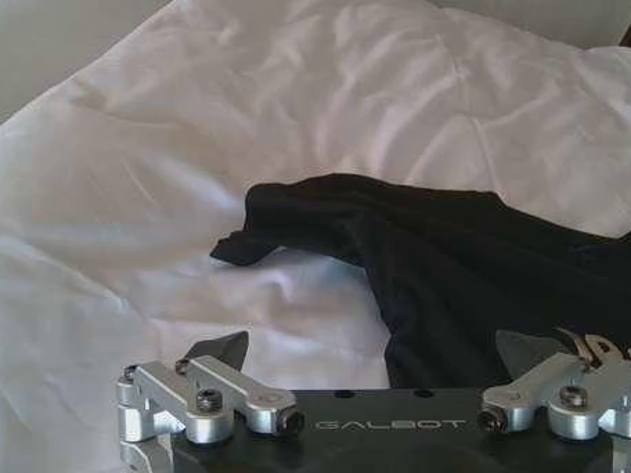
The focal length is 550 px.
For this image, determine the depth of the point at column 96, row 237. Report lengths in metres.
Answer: 0.355 m
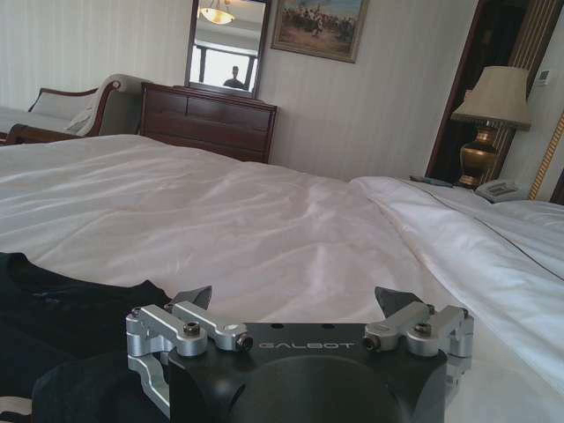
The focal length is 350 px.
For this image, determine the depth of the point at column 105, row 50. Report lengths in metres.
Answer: 3.259 m
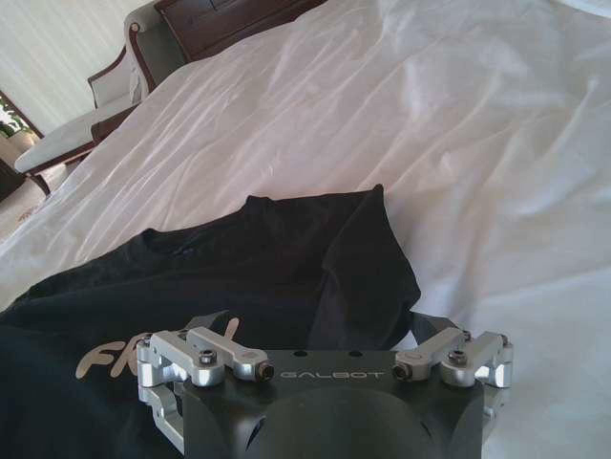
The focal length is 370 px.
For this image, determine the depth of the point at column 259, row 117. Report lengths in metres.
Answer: 0.709 m
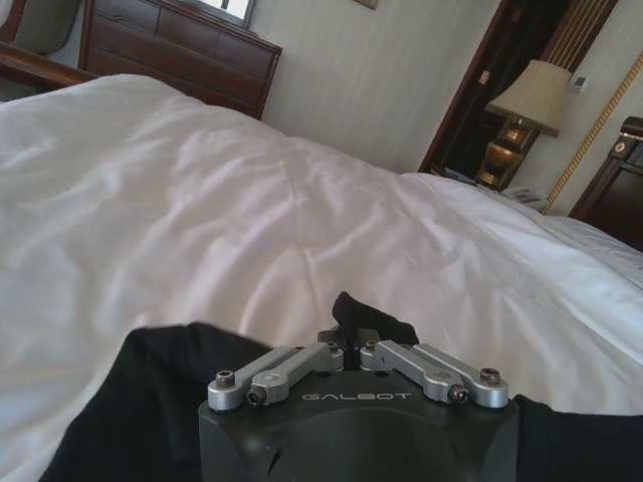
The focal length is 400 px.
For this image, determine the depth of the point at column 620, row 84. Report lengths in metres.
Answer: 2.008 m
